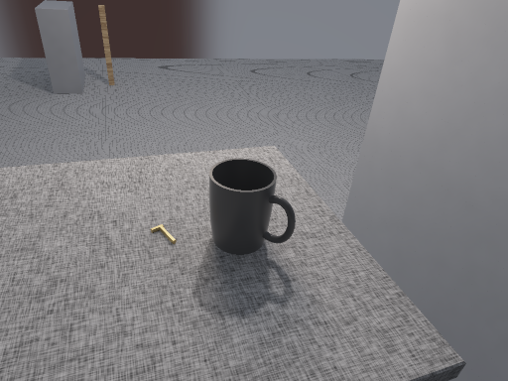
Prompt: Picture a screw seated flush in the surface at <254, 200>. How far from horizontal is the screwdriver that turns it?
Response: Roughly 0°.

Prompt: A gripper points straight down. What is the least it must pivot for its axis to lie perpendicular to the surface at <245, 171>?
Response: Roughly 90°.

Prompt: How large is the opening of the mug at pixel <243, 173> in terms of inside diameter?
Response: Roughly 7.8 centimetres.

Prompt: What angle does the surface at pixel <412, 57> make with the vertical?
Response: Roughly 0°.

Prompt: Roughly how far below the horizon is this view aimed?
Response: Roughly 32°.

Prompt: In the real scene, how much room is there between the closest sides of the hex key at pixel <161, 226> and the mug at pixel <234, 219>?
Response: Roughly 4.9 centimetres.

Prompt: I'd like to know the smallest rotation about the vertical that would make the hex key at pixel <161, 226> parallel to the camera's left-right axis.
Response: Roughly 49°.

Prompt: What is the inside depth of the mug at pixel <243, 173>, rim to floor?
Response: Roughly 9.8 centimetres.

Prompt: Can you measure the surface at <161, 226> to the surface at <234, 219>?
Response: Roughly 12.6 centimetres.

